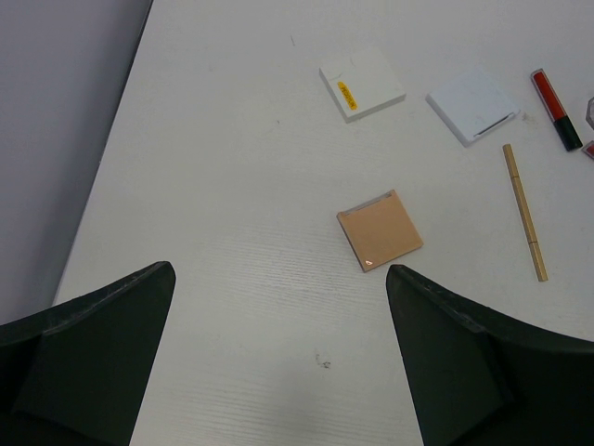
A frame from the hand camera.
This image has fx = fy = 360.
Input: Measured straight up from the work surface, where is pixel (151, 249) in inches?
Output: Approx. 0.0 inches
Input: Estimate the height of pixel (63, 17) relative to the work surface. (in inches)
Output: Approx. 3.1 inches
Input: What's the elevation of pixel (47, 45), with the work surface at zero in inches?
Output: Approx. 3.3 inches
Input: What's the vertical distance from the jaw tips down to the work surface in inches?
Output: Approx. 8.7 inches
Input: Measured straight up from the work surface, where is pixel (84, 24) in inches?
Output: Approx. 2.1 inches
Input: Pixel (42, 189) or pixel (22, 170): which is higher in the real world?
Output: Pixel (22, 170)
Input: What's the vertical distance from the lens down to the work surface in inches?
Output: Approx. 14.6 inches
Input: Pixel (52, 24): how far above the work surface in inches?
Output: Approx. 3.5 inches
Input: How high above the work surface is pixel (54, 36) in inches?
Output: Approx. 3.2 inches
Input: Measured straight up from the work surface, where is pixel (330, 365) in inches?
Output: Approx. 0.0 inches
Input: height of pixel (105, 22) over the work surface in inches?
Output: Approx. 1.0 inches
